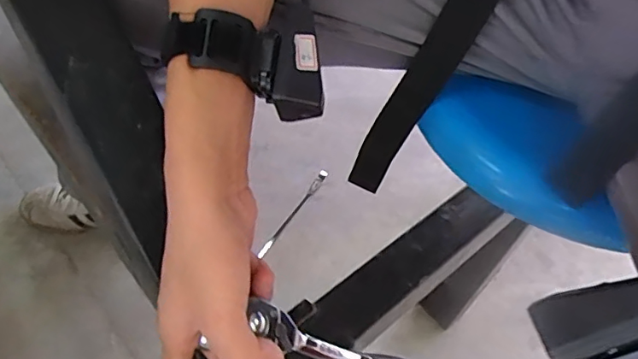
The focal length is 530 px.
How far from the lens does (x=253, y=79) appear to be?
1.044ft

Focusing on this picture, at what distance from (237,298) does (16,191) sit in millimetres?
735

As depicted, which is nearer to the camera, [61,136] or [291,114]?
[291,114]

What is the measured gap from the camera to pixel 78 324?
28.04 inches

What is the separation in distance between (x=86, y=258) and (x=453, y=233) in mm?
562

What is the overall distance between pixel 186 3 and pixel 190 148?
3.42 inches

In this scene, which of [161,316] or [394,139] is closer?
[161,316]

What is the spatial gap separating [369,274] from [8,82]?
0.385m

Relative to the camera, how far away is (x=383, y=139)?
0.475m

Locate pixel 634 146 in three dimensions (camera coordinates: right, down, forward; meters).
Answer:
(0.189, -0.020, 0.337)

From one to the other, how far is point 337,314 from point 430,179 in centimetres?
56.7

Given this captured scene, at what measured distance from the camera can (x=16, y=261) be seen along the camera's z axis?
761 millimetres

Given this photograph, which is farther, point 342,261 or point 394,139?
point 342,261

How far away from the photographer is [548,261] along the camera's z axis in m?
0.874

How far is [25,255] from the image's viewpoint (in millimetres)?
770

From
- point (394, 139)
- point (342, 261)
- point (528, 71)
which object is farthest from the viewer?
point (342, 261)

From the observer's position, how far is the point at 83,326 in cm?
71.0

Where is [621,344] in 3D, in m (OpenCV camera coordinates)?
(0.130, 0.071, 0.242)

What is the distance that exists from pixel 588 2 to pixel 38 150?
0.865 meters

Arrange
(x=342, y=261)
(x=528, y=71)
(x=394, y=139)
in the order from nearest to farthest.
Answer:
(x=528, y=71) < (x=394, y=139) < (x=342, y=261)

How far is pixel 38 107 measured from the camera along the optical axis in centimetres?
44.5

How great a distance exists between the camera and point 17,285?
73.9 cm

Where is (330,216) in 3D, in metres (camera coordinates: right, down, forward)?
(0.016, 0.062, 0.889)
